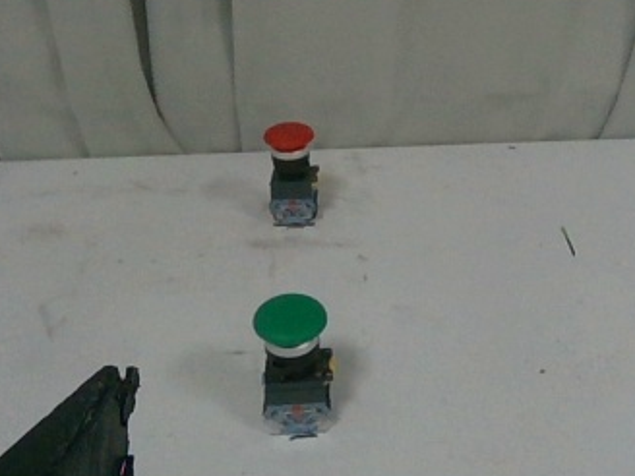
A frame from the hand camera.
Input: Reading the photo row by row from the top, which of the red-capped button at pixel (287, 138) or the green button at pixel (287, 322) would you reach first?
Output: The red-capped button
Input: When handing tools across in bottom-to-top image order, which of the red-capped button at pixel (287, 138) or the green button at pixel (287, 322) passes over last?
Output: The red-capped button
